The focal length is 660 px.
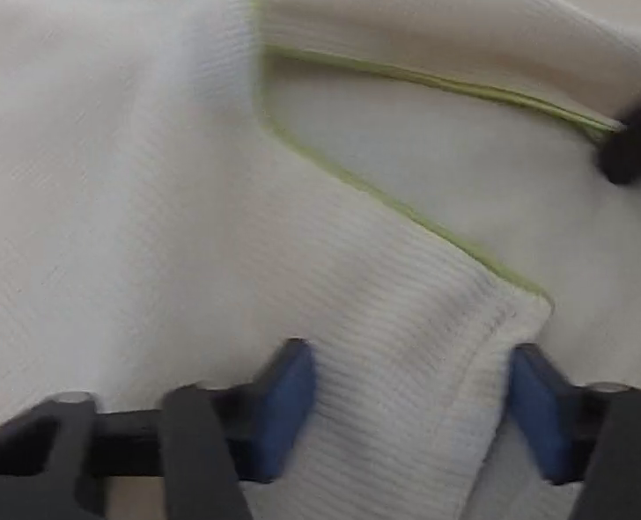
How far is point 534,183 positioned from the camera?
0.185 metres

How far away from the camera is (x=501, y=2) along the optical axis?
7.27 inches

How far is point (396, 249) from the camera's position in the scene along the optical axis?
16.8cm

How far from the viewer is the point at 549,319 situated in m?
0.158

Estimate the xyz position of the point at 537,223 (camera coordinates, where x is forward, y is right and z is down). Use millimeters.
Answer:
(178, 61, -10)

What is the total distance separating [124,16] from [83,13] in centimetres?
1.6

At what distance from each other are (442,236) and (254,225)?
4.9cm

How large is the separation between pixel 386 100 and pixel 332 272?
0.064 m

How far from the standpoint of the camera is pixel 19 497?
7.1 centimetres

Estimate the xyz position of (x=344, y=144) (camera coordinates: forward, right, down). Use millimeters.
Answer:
(189, 7, -33)

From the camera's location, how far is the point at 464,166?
7.35 inches

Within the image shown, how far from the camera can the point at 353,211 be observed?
0.566ft

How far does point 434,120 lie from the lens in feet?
0.637

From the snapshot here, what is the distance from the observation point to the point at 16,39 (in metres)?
0.204

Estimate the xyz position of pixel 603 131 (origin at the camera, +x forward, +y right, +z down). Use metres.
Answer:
(0.188, 0.087, -0.040)

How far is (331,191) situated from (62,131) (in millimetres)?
82

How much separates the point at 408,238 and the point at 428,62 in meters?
0.064
